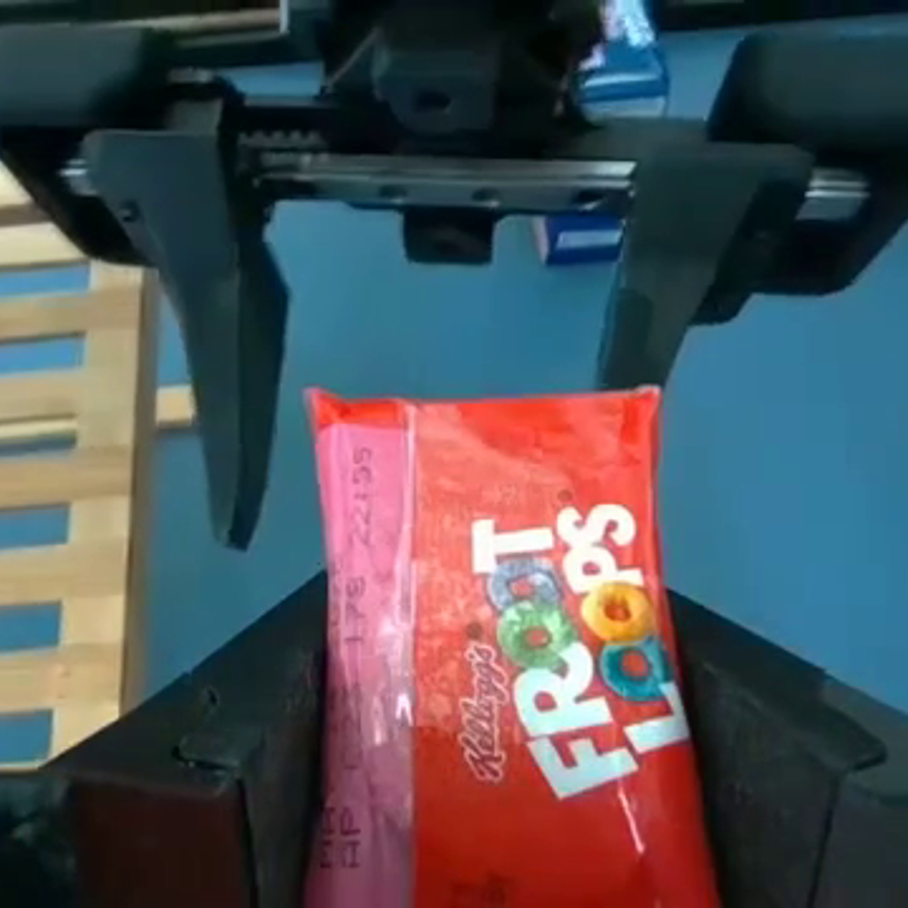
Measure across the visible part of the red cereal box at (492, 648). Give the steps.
True size ≈ 3.4 cm
Edges: (331, 648), (674, 648)
Size in the image = 674 − 331 = 343 px
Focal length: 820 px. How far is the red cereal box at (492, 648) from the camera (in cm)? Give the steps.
Distance = focal length × true size / size in the image = 820 × 3.4 / 343 = 8.1 cm
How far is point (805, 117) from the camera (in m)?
0.138
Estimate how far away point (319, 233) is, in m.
0.456
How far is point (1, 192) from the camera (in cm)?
26.0
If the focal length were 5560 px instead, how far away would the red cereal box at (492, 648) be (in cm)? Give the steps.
Distance = focal length × true size / size in the image = 5560 × 3.4 / 343 = 55.1 cm
